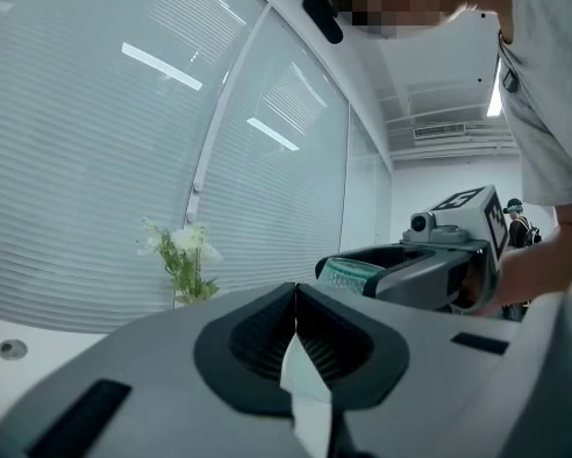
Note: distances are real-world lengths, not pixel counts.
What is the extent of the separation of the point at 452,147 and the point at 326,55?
281.0 centimetres

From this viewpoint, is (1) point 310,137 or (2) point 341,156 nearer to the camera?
(1) point 310,137

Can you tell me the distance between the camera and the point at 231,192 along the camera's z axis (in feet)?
2.086

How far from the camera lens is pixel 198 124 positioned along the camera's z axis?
1.633 feet

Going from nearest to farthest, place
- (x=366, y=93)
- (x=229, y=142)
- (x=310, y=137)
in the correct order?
(x=229, y=142), (x=310, y=137), (x=366, y=93)

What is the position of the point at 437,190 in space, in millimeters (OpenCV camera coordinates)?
(2876, -652, 2601)

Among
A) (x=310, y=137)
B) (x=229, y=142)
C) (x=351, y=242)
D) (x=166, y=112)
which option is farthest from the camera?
(x=351, y=242)

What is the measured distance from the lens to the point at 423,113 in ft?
6.554

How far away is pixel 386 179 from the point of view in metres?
2.661

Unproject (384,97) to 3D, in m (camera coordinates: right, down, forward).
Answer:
(1.691, -2.226, 2.220)

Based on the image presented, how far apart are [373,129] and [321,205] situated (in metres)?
1.759

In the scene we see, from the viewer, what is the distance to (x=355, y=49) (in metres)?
1.524

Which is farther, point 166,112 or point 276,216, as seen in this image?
point 276,216

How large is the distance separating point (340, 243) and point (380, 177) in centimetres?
162.5

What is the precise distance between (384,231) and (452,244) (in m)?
2.810

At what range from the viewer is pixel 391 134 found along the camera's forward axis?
2.976m

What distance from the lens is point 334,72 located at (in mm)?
1089

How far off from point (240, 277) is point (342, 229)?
913 millimetres

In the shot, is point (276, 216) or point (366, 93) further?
point (366, 93)

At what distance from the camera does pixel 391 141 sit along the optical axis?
2.985 m

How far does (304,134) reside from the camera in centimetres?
91.4

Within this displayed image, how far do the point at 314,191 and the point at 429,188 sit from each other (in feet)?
10.222

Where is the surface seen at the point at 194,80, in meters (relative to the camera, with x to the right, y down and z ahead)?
(-0.331, -0.504, 0.444)
